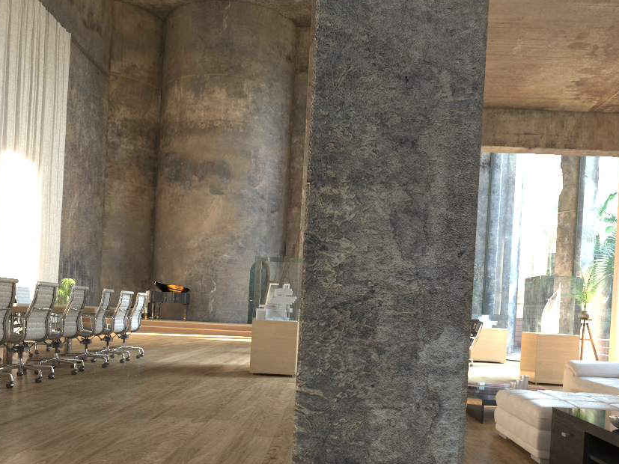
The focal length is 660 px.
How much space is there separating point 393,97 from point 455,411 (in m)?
0.83

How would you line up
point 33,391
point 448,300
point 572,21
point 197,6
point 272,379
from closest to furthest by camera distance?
1. point 448,300
2. point 33,391
3. point 572,21
4. point 272,379
5. point 197,6

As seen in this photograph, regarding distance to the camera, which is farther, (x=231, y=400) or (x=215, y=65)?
(x=215, y=65)

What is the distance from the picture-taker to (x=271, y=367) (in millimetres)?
8368

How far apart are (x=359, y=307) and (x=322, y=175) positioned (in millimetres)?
359

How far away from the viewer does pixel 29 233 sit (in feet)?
57.4

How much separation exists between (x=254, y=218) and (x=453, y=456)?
72.4ft

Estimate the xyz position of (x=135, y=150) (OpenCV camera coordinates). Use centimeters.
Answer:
(-636, -295, 2445)

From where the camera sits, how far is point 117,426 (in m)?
4.34

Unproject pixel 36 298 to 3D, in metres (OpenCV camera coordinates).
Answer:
(-2.73, 0.66, 6.48)

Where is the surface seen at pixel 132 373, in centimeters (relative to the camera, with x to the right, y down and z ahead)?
(-216, 171, 783)

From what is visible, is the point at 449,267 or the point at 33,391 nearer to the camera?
the point at 449,267

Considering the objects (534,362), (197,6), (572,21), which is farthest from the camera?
(197,6)

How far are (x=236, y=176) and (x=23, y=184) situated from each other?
8011mm

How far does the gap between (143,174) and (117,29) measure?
5081 millimetres

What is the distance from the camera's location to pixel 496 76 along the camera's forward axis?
8.42m

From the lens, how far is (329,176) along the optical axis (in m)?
1.76

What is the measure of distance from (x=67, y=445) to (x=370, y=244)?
2.78m

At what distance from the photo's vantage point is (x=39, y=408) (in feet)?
16.1

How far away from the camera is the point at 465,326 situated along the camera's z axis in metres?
1.70

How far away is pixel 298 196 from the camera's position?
25.2m

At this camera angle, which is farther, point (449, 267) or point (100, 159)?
point (100, 159)

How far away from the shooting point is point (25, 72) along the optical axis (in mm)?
17242
